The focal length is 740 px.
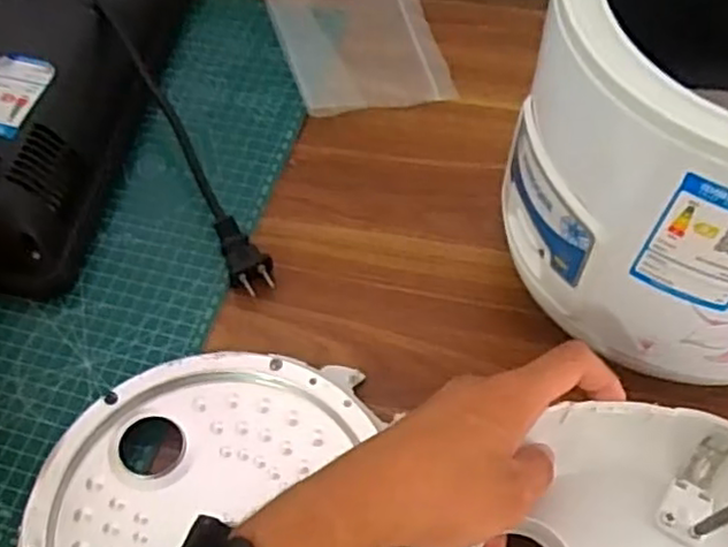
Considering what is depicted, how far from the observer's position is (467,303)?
45.0 centimetres

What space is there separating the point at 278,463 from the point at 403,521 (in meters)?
0.12

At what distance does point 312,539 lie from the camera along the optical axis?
0.27 m

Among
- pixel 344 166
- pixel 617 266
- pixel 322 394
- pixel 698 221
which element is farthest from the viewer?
pixel 344 166

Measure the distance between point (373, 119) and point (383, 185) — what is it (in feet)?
0.19

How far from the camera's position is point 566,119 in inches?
13.64

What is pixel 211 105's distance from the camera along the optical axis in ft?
1.78

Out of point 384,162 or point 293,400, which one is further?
point 384,162

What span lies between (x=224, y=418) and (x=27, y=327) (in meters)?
0.14

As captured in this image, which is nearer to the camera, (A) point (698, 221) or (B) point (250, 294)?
(A) point (698, 221)

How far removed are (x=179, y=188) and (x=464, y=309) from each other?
0.669ft

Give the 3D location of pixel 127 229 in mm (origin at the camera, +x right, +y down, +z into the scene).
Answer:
(-151, -25, 484)

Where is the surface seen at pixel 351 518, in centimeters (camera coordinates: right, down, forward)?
(-0.5, 9.3, 27.2)

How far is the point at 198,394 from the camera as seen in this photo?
0.40 meters

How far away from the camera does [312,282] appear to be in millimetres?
457

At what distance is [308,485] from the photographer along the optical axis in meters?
0.29

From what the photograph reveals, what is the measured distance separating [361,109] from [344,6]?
0.10 metres

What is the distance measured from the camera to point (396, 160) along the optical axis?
527 mm

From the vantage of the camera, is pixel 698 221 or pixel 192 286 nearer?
pixel 698 221

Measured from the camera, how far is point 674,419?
350 millimetres

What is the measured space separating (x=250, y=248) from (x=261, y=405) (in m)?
0.10

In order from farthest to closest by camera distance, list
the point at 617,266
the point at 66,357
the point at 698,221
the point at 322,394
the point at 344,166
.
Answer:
the point at 344,166 → the point at 66,357 → the point at 322,394 → the point at 617,266 → the point at 698,221

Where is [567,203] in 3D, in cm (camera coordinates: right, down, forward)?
(9.3, -3.0, 35.2)
